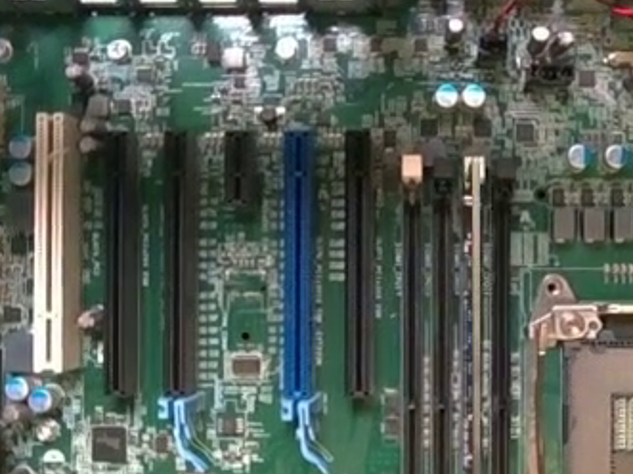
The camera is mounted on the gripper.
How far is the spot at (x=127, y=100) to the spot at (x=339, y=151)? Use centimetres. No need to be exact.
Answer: 8 cm
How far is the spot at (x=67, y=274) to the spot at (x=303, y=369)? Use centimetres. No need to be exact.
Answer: 8 cm
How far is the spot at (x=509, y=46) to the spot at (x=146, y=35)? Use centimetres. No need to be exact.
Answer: 13 cm
